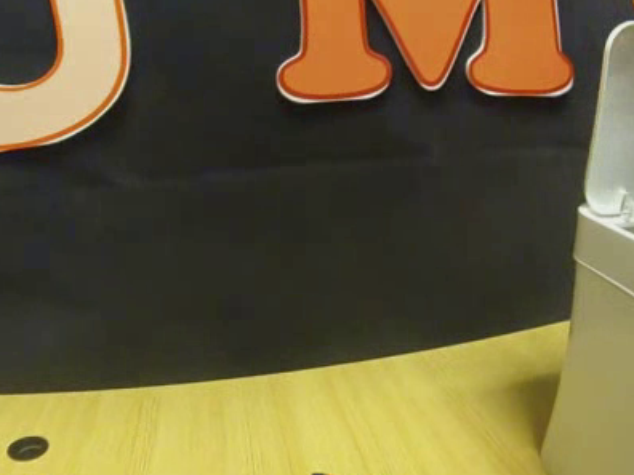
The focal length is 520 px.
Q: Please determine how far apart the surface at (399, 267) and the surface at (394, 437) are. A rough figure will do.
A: Around 9 inches, point to point.
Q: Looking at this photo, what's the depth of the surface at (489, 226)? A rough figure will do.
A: 24 inches, roughly.
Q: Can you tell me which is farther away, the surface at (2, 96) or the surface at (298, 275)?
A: It's the surface at (298, 275).
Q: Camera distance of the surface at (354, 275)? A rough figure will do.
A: 23 inches.
